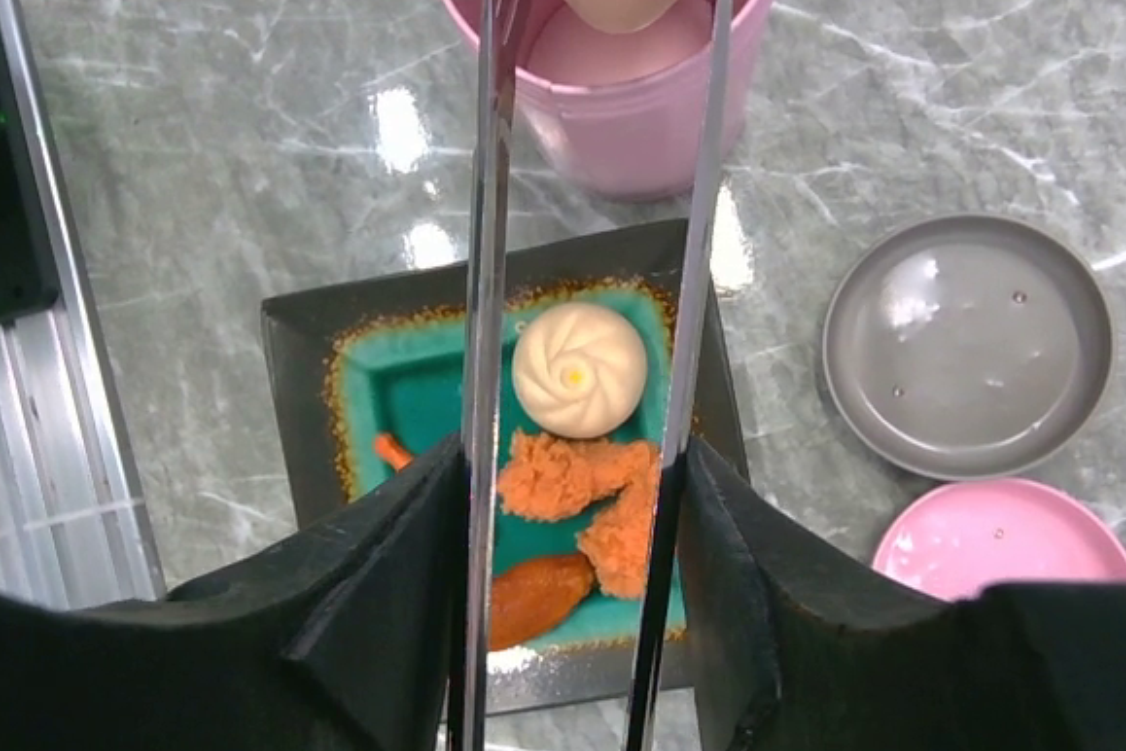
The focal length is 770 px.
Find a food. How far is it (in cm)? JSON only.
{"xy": [535, 594], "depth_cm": 34.5}
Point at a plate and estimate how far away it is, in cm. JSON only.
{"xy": [967, 331], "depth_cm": 33.5}
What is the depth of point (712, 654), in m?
0.098
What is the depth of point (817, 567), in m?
0.084
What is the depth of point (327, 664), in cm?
7.3
